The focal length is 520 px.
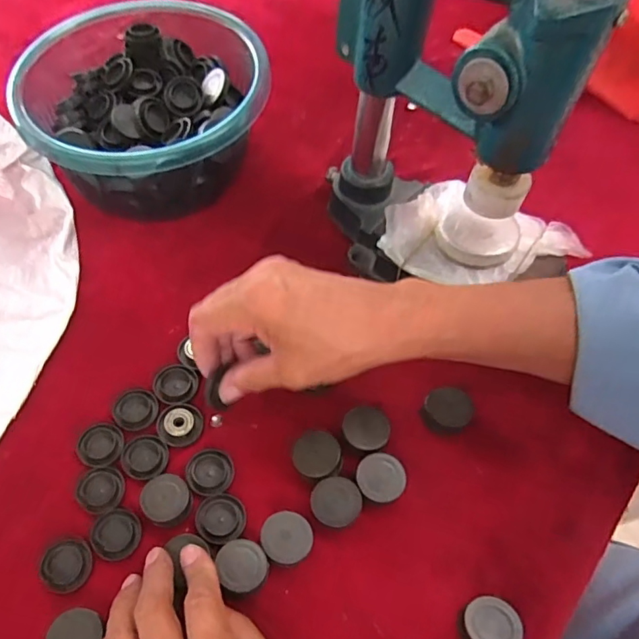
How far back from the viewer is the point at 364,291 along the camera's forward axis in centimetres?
32.1

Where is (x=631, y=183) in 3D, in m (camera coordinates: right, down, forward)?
(0.290, -0.119, 0.571)

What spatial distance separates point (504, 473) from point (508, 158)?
0.660 feet

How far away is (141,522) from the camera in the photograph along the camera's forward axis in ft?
1.061

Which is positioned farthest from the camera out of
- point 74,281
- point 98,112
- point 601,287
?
point 98,112

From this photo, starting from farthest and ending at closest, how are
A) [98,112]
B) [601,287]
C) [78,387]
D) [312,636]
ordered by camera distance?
[98,112] > [78,387] > [601,287] > [312,636]

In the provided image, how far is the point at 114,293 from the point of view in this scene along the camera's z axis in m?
0.438

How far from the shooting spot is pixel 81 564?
0.302m

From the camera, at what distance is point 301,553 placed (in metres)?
0.310

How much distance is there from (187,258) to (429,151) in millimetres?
259

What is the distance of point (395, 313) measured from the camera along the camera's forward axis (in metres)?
0.312

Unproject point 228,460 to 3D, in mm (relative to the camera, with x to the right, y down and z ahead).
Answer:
(-65, 102, 355)

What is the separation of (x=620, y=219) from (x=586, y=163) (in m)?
0.063

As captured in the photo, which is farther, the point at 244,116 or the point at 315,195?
the point at 315,195

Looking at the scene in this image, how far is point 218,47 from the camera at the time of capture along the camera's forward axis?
52.9 centimetres

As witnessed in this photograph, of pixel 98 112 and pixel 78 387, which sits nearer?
pixel 78 387

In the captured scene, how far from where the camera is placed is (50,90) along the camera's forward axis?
505mm

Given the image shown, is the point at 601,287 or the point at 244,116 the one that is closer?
the point at 601,287

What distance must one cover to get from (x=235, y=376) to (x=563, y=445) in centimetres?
23.3

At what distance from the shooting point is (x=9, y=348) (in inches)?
14.96

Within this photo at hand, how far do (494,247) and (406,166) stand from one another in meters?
0.164

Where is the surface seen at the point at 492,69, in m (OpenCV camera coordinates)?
(0.089, -0.129, 0.324)

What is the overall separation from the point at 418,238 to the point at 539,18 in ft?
0.576
